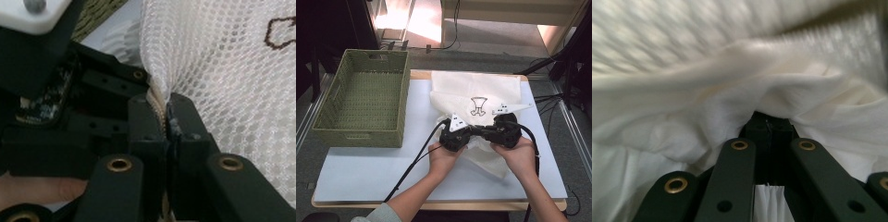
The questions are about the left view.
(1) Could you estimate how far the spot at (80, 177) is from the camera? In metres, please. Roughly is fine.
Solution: 0.13 m, roughly.
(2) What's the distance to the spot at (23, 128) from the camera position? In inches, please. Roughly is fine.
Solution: Roughly 5 in from the viewpoint.
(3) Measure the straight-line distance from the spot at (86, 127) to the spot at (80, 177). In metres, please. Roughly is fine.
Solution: roughly 0.02 m
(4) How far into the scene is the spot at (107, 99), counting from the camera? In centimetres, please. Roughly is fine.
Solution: I'd say 14 cm.
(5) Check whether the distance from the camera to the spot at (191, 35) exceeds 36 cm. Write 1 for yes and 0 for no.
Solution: 0
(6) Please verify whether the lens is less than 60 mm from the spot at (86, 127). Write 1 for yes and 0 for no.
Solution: 0
